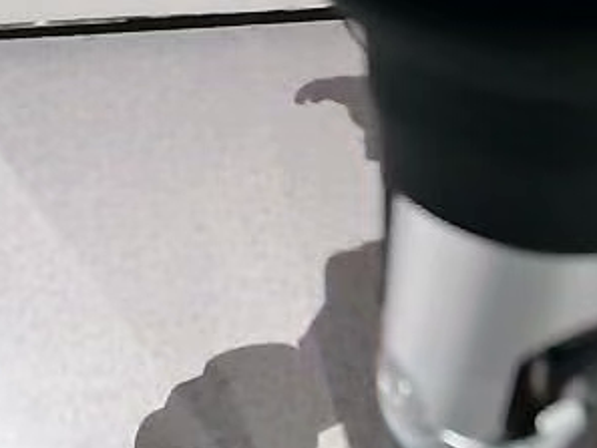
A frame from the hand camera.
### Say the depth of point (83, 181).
roughly 55.5cm

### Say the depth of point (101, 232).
roughly 54.4cm

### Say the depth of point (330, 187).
roughly 60.9cm

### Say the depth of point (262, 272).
roughly 56.7cm

